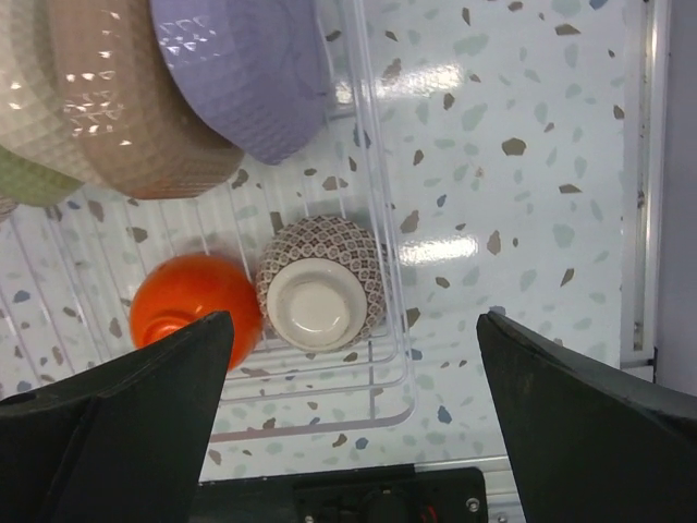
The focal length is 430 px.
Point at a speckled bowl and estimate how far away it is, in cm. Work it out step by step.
Pixel: (313, 266)
Edge pixels: (312, 217), (327, 350)
Span in the image = √((327 − 312)² + (350 − 217)²) = 134 px
True span ≈ 10.3 cm
Depth = focal length × true span ÷ span in the image = 430 × 10.3 ÷ 134 = 33.1 cm
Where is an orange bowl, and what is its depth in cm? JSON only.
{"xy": [192, 286], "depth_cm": 33.5}
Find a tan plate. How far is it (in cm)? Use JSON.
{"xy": [134, 125], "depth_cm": 20.5}
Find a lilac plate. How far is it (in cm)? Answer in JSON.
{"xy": [245, 60], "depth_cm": 21.2}
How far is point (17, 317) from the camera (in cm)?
41.6
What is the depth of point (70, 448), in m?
0.07
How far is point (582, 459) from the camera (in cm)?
8.2
